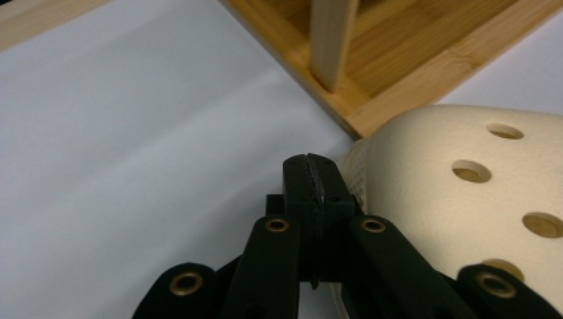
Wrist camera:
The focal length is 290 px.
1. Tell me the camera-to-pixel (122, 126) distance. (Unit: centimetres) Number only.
17
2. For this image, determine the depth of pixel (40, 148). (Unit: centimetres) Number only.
16
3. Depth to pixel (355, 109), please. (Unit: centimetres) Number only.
15
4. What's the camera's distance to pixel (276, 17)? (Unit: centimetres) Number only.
18
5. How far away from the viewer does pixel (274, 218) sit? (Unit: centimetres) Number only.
7
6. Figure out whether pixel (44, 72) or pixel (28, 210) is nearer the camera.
pixel (28, 210)
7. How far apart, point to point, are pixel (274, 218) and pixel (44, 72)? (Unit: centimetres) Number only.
20
